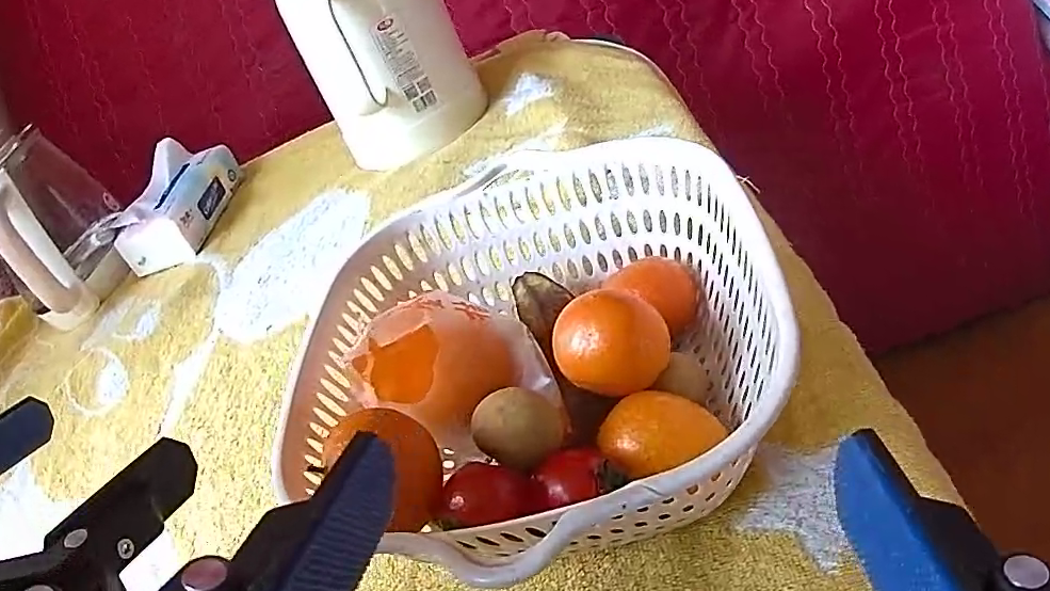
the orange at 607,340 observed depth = 8.1 inches
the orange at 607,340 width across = 1.5 inches
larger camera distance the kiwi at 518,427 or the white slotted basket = the white slotted basket
